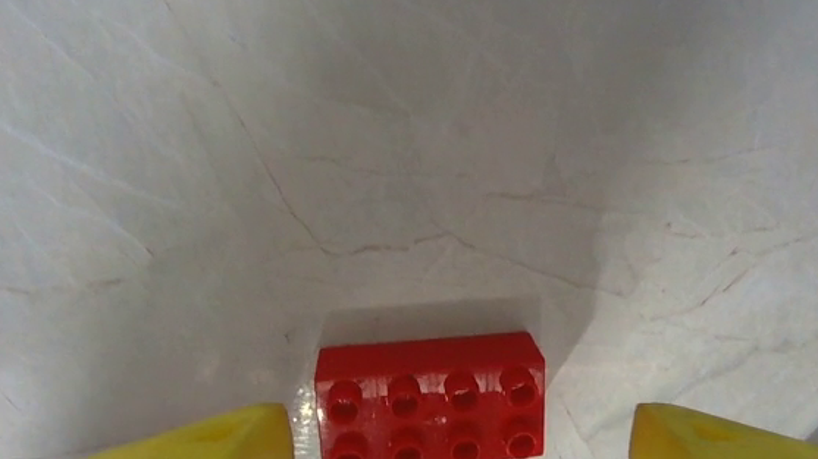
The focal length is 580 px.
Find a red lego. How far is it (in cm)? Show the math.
Pixel: (410, 405)
Edge pixels: (318, 414), (543, 395)
Apparent size = √((543 − 318)² + (414 − 395)²) = 226 px
Physical size ≈ 6.2 cm
Depth = focal length × physical size / apparent size = 580 × 6.2 / 226 = 15.9 cm
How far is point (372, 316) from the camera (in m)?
0.17
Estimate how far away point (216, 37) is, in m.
0.15
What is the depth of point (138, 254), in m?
0.16
